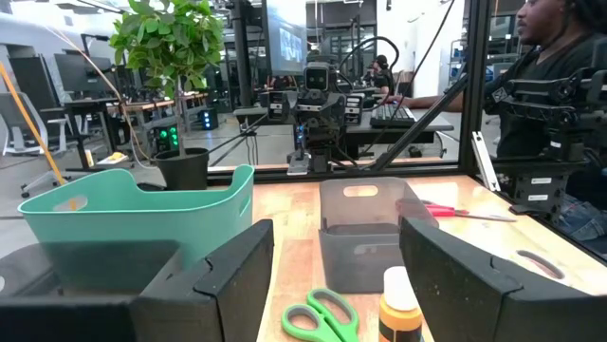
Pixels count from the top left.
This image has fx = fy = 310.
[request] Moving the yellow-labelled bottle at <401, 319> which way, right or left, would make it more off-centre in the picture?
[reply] Right.
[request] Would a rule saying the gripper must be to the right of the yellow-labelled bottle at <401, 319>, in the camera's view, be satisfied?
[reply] No.
